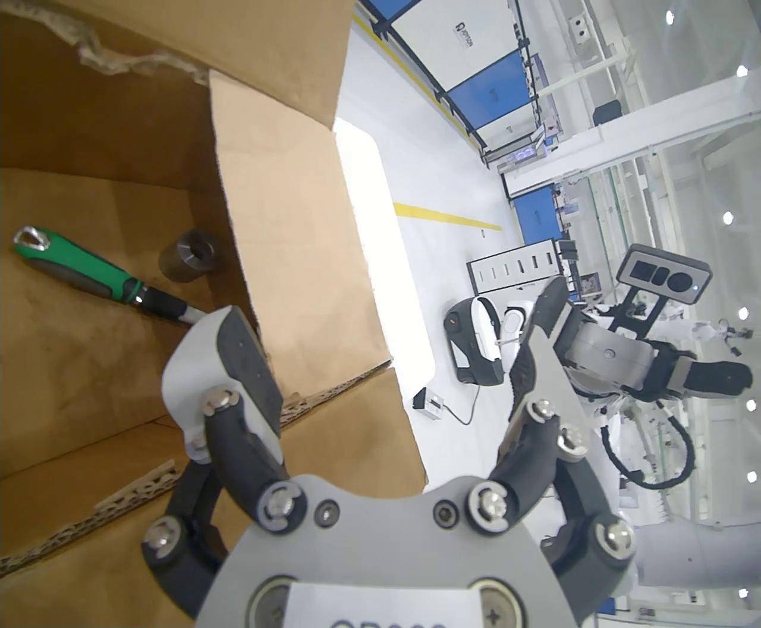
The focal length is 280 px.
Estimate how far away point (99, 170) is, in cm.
22.6
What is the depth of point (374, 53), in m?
2.222
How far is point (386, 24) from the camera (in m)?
2.236
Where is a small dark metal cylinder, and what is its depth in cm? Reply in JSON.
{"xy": [188, 255], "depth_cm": 24.9}
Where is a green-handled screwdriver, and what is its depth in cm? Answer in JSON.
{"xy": [76, 276], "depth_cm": 19.9}
